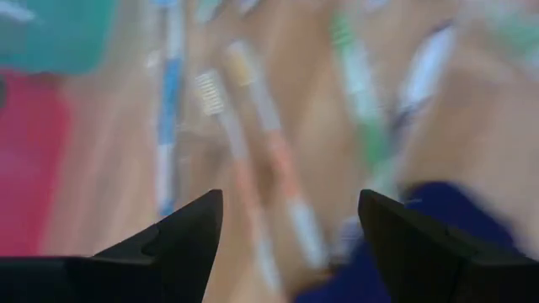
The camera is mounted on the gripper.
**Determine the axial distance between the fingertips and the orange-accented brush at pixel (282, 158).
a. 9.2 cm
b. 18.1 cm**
a. 9.2 cm

